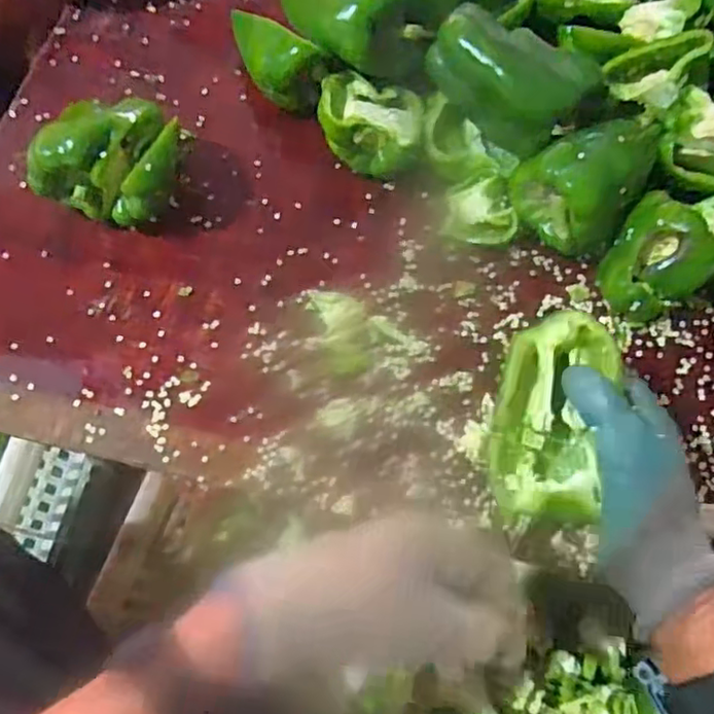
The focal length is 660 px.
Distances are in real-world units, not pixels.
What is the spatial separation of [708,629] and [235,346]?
328 millimetres

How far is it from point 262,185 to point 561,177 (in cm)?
22.6

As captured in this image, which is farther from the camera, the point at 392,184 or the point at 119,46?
the point at 119,46

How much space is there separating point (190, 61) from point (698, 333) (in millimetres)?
467

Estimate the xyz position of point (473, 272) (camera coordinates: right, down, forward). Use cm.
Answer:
(8.7, -6.3, 49.3)

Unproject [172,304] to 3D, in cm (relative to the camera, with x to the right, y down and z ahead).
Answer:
(-13.4, -3.9, 48.3)

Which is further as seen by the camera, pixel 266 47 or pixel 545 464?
pixel 266 47

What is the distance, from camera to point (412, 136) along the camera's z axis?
1.612ft

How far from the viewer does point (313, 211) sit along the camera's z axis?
514 mm

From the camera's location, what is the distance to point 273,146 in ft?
1.77

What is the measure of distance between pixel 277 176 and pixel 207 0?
20.4cm

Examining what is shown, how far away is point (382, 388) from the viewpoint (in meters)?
0.46

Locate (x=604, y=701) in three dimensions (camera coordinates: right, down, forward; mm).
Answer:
(190, 264, 510)

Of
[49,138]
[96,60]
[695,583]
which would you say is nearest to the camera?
[695,583]

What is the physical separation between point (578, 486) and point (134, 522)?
31.8cm

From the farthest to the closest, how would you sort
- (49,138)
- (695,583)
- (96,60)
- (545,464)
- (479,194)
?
(96,60)
(479,194)
(49,138)
(545,464)
(695,583)

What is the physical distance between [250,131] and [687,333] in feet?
1.22

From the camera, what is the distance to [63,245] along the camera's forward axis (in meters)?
0.50

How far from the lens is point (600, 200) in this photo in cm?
45.0

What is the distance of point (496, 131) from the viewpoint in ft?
1.63

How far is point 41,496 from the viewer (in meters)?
0.58

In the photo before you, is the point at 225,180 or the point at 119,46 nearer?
the point at 225,180

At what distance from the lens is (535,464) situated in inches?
15.63
